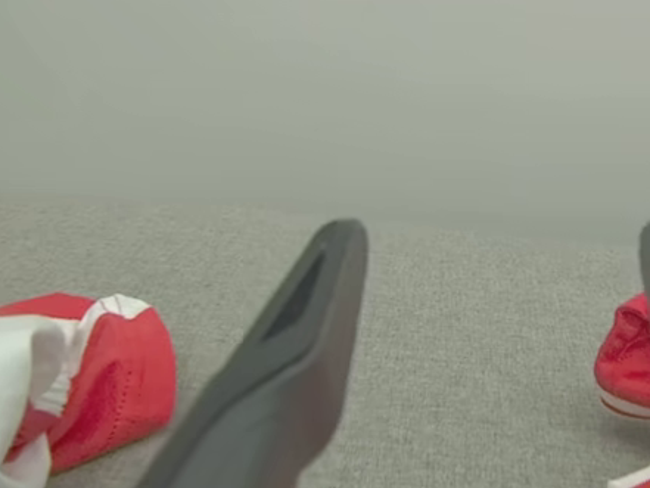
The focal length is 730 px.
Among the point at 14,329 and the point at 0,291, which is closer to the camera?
the point at 14,329

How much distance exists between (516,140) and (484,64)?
8.1cm

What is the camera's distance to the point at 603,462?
25.3cm

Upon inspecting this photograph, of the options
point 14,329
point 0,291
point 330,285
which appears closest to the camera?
point 330,285

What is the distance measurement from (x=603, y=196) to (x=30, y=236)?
486 mm

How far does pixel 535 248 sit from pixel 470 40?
0.981 feet

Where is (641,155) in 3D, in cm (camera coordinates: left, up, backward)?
(-29.8, 8.2, -64.4)

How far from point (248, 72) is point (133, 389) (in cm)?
47.9

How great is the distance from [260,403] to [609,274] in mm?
333

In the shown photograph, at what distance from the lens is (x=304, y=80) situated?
69.6cm

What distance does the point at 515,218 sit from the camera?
2.323 feet

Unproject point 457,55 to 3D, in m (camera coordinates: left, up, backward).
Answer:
(-0.117, 0.170, -0.645)

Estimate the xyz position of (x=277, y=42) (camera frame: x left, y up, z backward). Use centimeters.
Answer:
(4.2, 18.4, -68.5)

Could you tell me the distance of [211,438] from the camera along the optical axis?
0.251 ft

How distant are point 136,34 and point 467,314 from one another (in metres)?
0.500

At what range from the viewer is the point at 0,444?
20.0 cm

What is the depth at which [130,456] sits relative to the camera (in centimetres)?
27.3

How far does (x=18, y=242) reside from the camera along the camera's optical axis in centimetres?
42.2

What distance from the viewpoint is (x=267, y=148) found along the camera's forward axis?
2.427 feet

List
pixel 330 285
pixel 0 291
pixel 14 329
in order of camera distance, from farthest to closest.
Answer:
1. pixel 0 291
2. pixel 14 329
3. pixel 330 285

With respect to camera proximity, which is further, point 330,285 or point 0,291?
point 0,291

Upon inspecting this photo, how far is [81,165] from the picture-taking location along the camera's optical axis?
80.2cm
